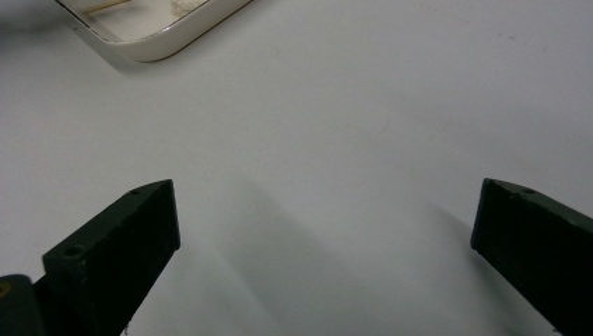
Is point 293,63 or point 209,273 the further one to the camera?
point 293,63

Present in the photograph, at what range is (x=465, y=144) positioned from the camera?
0.119 metres

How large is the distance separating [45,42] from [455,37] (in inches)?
10.66

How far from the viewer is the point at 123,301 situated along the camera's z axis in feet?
0.210

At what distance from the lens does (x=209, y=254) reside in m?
0.111

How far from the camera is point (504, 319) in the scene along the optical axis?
0.086 meters

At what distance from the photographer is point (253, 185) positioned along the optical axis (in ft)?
0.408

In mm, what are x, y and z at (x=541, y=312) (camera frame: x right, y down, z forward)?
(54, 32, 66)

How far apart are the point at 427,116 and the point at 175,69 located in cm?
13.9

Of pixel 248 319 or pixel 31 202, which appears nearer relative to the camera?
pixel 248 319

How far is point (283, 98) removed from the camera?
5.84 inches

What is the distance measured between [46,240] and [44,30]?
7.50 inches

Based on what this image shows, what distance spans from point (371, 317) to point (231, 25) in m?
0.178

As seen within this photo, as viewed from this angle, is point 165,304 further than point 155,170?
No

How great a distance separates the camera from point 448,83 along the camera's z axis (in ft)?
0.450

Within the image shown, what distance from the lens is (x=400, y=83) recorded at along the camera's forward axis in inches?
5.58

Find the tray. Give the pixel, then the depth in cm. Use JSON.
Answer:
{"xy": [150, 52], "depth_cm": 17.4}

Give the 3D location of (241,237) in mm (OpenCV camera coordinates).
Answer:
(-20, 26, 113)
